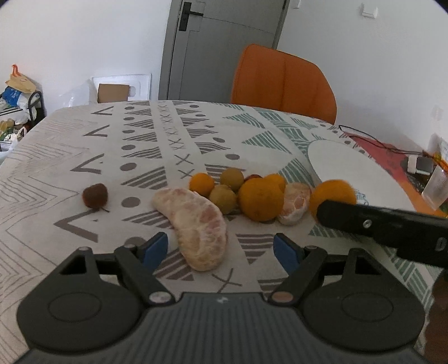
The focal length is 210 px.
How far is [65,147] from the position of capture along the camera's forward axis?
22.1 centimetres

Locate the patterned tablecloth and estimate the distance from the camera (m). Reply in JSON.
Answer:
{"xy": [139, 134], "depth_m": 0.269}

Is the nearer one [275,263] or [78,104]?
[275,263]

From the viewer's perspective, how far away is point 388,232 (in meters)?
0.080

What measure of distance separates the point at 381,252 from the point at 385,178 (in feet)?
0.512

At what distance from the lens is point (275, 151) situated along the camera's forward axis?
0.981 ft

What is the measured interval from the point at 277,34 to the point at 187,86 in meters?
0.861

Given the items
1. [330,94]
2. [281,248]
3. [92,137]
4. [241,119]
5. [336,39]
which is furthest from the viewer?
[336,39]

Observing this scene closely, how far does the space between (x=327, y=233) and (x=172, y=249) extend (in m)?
0.157

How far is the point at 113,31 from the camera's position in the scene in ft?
3.242

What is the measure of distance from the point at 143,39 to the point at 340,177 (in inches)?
59.01

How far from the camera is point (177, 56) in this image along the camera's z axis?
1274 millimetres

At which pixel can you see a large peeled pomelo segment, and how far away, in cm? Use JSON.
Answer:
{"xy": [196, 224], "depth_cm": 16.3}

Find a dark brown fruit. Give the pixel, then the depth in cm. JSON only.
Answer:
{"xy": [95, 195], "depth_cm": 15.7}

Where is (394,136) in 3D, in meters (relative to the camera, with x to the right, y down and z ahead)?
(0.763, -0.223, 0.672)

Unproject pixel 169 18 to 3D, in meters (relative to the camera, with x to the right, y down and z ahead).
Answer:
(-0.368, -1.156, 1.049)

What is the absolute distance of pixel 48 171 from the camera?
0.182 metres

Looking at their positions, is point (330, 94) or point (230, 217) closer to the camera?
point (230, 217)

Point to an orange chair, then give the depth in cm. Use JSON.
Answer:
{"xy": [283, 81], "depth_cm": 68.8}

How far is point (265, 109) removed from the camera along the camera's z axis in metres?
0.455

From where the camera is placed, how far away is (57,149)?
215 mm
